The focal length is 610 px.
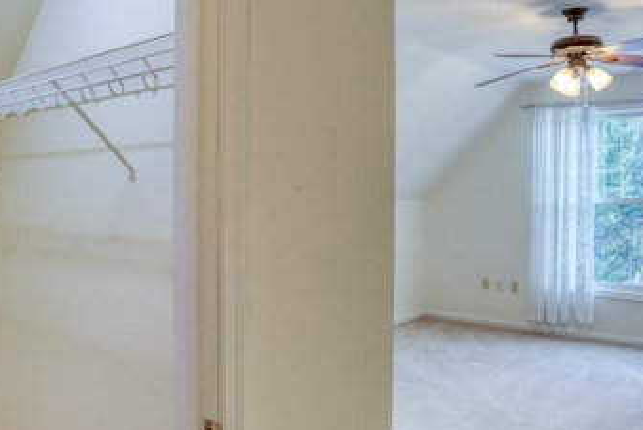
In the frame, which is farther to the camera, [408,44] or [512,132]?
[512,132]

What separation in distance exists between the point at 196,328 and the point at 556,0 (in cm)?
309

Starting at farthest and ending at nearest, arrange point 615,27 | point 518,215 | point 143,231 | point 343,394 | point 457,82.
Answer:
point 518,215, point 457,82, point 615,27, point 143,231, point 343,394

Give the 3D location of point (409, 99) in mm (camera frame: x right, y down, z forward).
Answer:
(666, -892, 4786)

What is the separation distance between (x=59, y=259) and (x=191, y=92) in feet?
5.06

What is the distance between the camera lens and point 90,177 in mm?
2137

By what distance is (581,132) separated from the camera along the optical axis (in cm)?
566

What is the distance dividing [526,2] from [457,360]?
2.74 metres

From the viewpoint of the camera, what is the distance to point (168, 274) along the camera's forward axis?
1846mm

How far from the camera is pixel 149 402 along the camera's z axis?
75.4 inches

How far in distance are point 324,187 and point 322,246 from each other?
117 mm

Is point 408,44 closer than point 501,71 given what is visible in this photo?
Yes

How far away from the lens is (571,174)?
18.6 feet

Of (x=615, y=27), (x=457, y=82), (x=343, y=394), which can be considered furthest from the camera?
(x=457, y=82)

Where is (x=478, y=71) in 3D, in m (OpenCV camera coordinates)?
(1.25, -1.16, 5.05)

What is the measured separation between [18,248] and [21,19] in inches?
37.5

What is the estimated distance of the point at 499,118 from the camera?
6084 mm

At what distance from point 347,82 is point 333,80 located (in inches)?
1.9

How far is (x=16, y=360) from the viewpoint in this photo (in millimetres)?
2523

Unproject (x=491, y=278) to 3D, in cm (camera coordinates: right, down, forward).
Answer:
(164, 61, 621)

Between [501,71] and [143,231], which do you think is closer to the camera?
[143,231]

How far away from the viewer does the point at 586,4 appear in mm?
3466

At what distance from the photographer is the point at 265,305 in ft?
3.56
